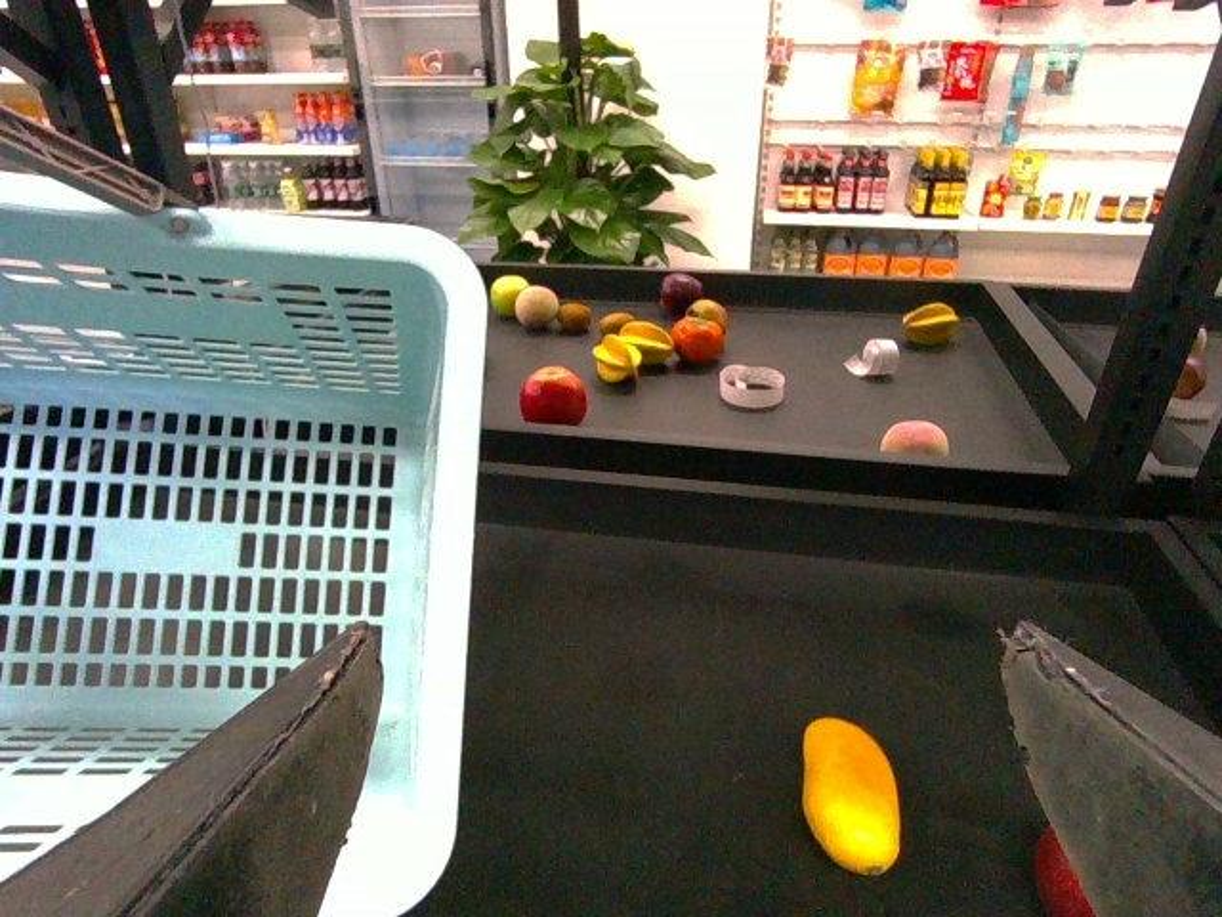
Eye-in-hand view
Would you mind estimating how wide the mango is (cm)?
6.5 centimeters.
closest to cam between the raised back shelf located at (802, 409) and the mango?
The mango.
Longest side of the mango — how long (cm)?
10.6 centimeters.
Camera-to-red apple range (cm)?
104.4 centimeters.
